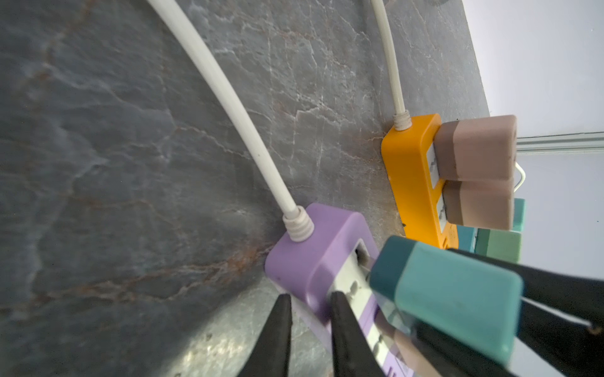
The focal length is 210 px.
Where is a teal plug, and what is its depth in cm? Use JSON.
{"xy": [460, 293], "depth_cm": 7.0}
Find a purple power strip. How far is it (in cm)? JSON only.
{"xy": [303, 266], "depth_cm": 9.2}
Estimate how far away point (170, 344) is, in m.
0.082
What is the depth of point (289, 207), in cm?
10.1
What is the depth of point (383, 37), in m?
0.153
